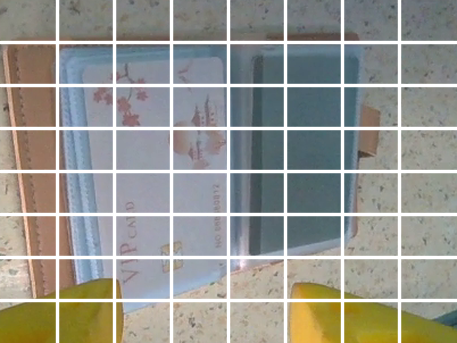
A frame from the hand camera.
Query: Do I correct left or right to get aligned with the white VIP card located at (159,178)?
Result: left
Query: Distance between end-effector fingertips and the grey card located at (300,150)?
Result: 4.4 inches
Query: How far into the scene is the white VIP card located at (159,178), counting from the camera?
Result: 6.4 inches
